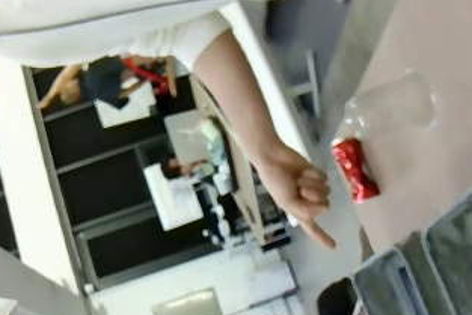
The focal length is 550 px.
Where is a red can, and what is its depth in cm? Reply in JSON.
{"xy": [346, 149], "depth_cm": 99.7}
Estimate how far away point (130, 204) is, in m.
5.589
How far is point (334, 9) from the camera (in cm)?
297.4
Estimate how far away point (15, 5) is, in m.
0.589
